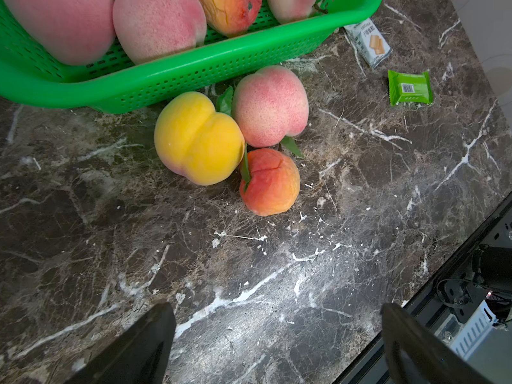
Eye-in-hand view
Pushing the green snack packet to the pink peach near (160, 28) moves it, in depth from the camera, closer
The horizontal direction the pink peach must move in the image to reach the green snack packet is right.
